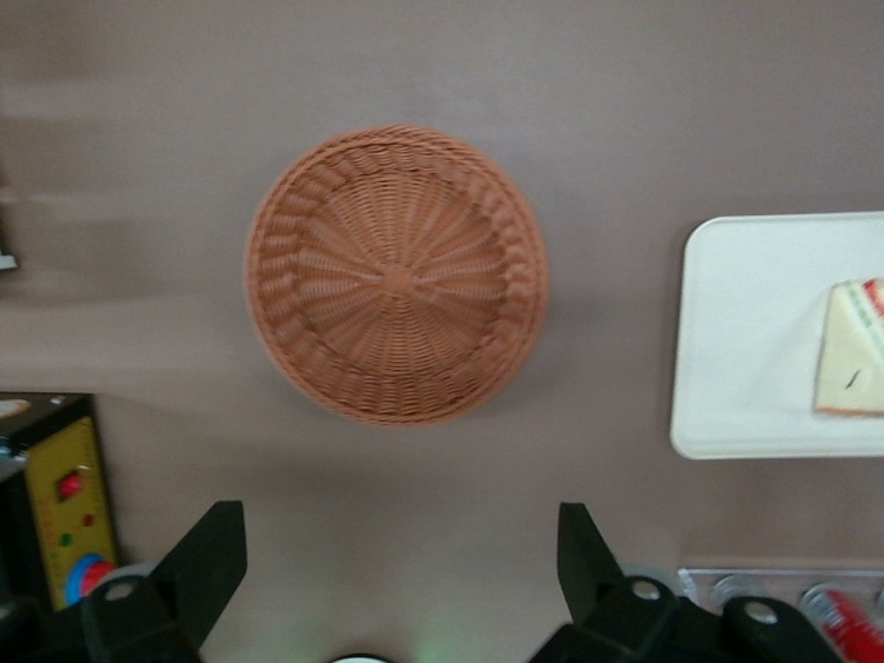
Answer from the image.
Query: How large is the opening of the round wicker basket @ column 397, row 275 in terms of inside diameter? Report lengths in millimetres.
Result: 274
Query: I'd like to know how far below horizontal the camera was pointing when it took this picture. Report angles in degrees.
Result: 76
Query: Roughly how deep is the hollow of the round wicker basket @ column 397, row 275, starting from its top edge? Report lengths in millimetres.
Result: 46
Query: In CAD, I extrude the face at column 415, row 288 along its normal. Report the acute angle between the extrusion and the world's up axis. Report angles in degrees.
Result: 2
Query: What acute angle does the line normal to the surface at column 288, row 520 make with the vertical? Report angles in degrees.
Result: 0
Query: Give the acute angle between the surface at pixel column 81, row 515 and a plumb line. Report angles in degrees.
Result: 1
